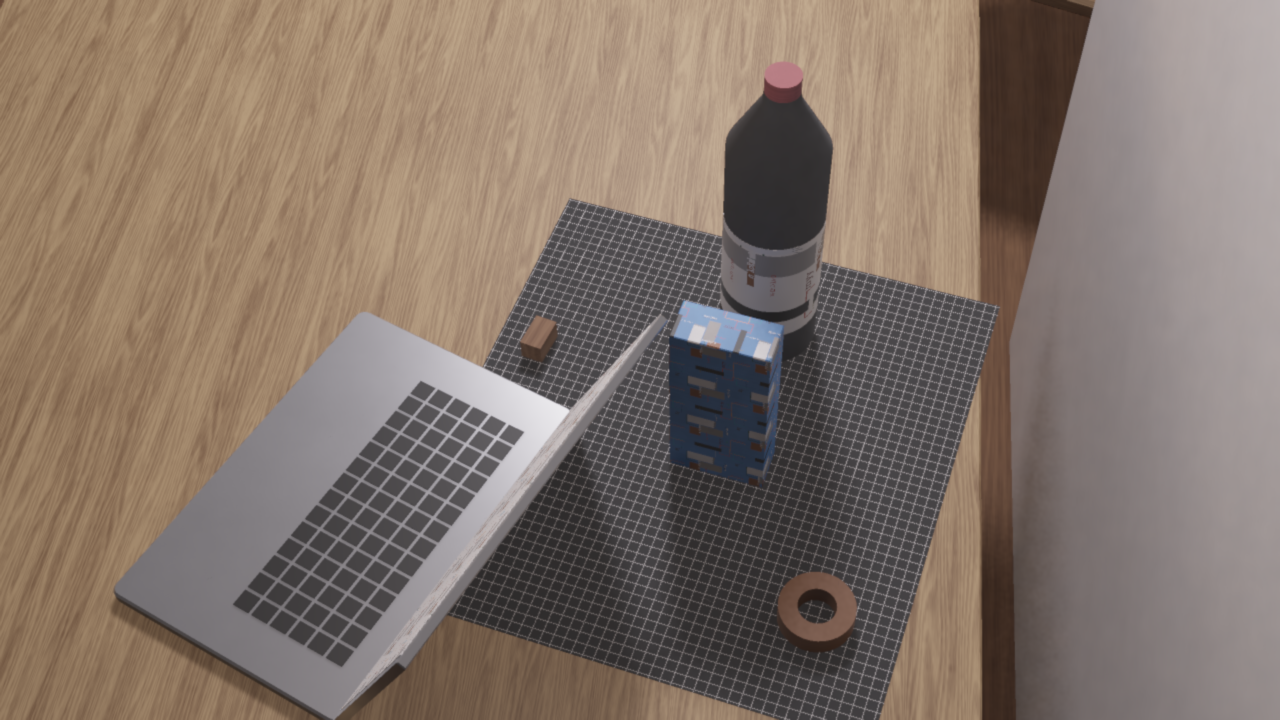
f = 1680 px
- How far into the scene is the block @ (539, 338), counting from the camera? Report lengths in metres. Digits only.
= 1.52
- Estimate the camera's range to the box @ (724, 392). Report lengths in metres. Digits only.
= 1.35
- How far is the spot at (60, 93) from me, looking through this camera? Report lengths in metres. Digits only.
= 1.76
